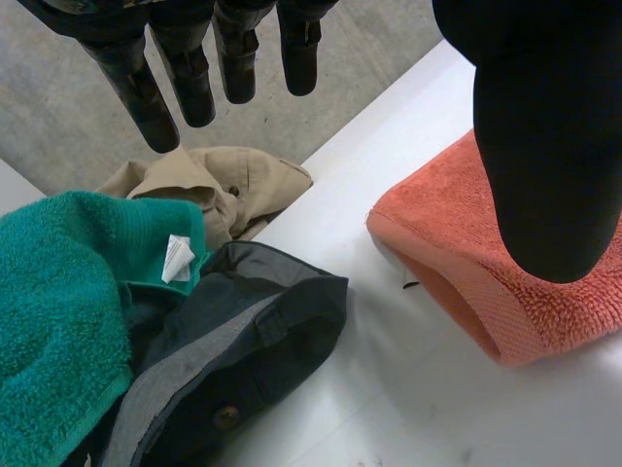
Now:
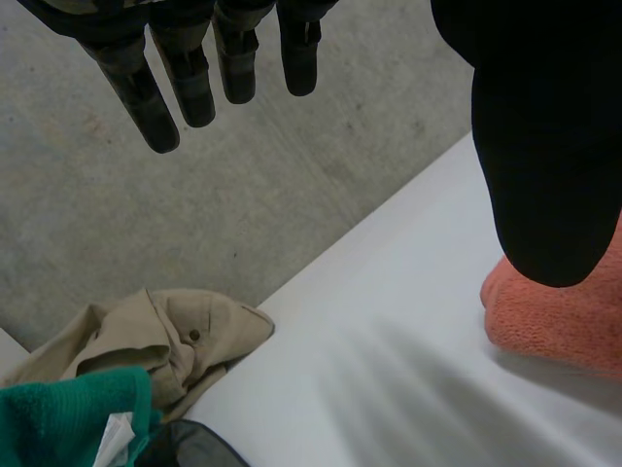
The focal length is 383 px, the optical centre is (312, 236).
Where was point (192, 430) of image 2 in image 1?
[250, 249]
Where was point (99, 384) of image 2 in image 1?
[156, 206]
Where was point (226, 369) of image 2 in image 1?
[268, 221]
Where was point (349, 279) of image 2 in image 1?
[390, 124]
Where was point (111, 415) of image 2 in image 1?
[171, 235]
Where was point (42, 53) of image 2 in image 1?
out of view
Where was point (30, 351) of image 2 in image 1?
hidden
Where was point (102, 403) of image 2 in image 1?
[162, 221]
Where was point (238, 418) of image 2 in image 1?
[289, 247]
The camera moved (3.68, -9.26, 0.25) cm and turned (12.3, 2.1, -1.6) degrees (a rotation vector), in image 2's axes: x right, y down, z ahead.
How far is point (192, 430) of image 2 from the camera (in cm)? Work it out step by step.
Match in image 1: (250, 249)
Lens distortion: small
Without the rotation = (250, 249) rotated by (-12.3, -2.1, 1.6) degrees = (232, 332)
Disparity in y = 332 - 430 = -98 px
Pixels from centre = 332 - 236 = 96 px
Depth = (focal length * move down - pixels from centre * move ahead) / disparity = (383 * (-9.26) - 96 * 0.25) / (-98) = (-3546.58 - 24) / (-98) = -3570.58 / (-98) = 36.4 cm
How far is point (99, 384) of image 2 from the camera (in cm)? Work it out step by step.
Match in image 1: (156, 206)
Lens distortion: small
Without the rotation = (156, 206) rotated by (-12.3, -2.1, 1.6) degrees = (138, 284)
Disparity in y = 284 - 384 = -100 px
Pixels from centre = 284 - 236 = 48 px
Depth = (focal length * move down - pixels from centre * move ahead) / disparity = (383 * (-9.26) - 48 * 0.25) / (-100) = (-3546.58 - 12) / (-100) = -3558.58 / (-100) = 35.6 cm
